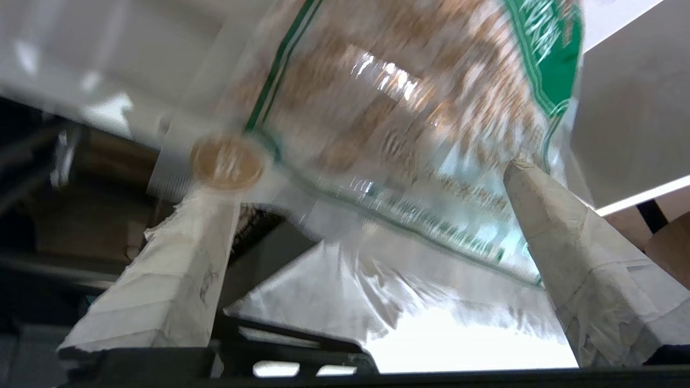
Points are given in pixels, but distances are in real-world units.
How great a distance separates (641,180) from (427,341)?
619 millimetres

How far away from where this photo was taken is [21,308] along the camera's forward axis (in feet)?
0.61

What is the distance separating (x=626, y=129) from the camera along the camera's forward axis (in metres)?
0.28

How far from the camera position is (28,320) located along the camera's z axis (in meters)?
0.18

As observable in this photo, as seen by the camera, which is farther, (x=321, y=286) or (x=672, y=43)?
(x=321, y=286)

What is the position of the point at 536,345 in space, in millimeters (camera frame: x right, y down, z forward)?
(485, 384, 882)

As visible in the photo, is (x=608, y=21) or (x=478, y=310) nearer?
(x=608, y=21)

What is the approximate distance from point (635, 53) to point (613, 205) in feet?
0.44

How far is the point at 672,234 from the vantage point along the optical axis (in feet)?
1.80

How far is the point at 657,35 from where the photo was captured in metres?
0.28

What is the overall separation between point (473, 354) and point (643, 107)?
73.4 centimetres

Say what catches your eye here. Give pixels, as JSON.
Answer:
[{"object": "grain bag", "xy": [399, 108]}]

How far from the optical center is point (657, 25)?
0.28 metres

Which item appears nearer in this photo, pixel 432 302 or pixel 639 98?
pixel 639 98

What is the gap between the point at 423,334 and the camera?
2.515ft

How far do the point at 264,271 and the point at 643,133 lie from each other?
1.09 m

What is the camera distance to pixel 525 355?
867mm

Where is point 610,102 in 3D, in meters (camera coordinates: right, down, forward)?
(0.229, -0.081, 0.299)
